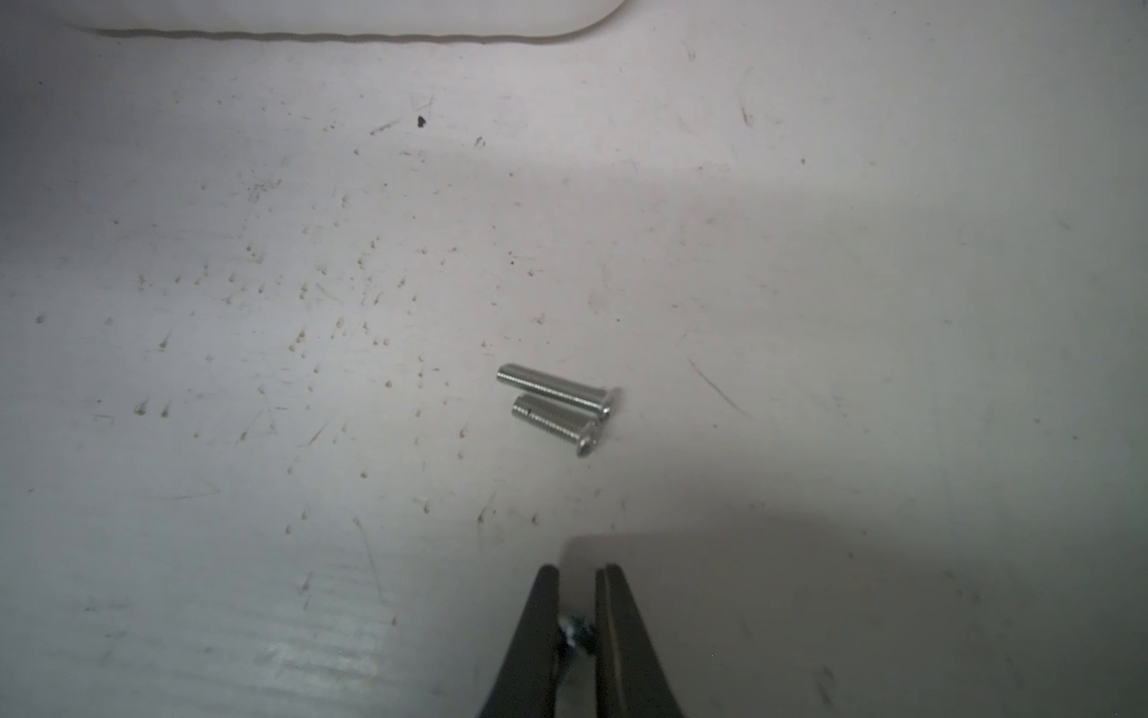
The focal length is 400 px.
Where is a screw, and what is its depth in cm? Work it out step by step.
Position in the image: (552, 417)
Edge pixels: (522, 395), (596, 443)
Span in the image = √((596 − 522)² + (443 − 395)²) = 88 px
True span ≈ 2.3 cm
Distance from the camera = focal length × true span ÷ span in the image = 400 × 2.3 ÷ 88 = 10.5 cm
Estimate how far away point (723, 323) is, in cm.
11.7
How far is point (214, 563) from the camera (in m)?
0.099
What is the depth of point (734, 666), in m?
0.095
